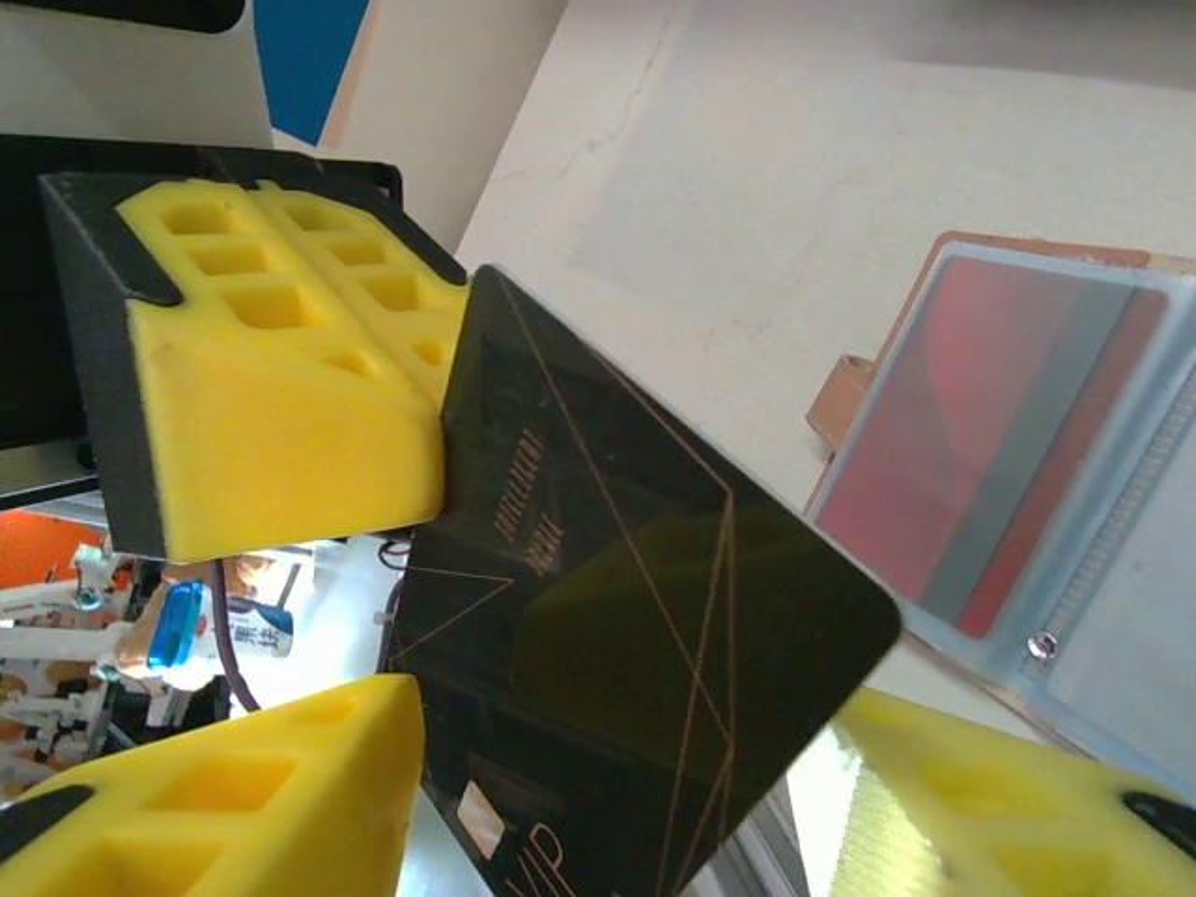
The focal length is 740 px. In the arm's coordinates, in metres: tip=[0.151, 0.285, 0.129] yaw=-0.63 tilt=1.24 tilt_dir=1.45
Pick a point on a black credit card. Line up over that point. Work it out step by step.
Black credit card: at (636, 619)
Going straight down, the gripper lands at: (604, 711)
Offset right in the picture: about 0.024 m
Offset up in the picture: about 0.005 m
Picture right, in the arm's axes = (cos(yaw), sin(yaw)) = (cos(-0.63), sin(-0.63)) = (0.808, -0.589)
Picture up, in the arm's axes = (-sin(yaw), cos(yaw)) = (0.589, 0.808)
Move = offset right * picture right + offset up * picture up = 0.024 * (0.808, -0.589) + 0.005 * (0.589, 0.808) = (0.022, -0.010) m
Goal = tip + move = (0.151, 0.285) + (0.022, -0.010) = (0.173, 0.275) m
Length of the move = sqrt(0.022^2 + (-0.010)^2) = 0.024 m
Already lined up (within 0.02 m)? 0.024 >= 0.02, so no
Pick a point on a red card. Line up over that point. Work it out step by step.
Red card: at (1021, 440)
Going straight down, the gripper lands at: (604, 711)
Offset right in the picture: about 0.017 m
Offset up in the picture: about 0.068 m
Picture right, in the arm's axes = (cos(yaw), sin(yaw)) = (cos(-0.63), sin(-0.63)) = (0.808, -0.589)
Picture up, in the arm's axes = (-sin(yaw), cos(yaw)) = (0.589, 0.808)
Move = offset right * picture right + offset up * picture up = 0.017 * (0.808, -0.589) + 0.068 * (0.589, 0.808) = (0.054, 0.045) m
Goal = tip + move = (0.151, 0.285) + (0.054, 0.045) = (0.205, 0.330) m
Length of the move = sqrt(0.054^2 + 0.045^2) = 0.070 m
Already lined up (within 0.02 m)? 0.070 >= 0.02, so no
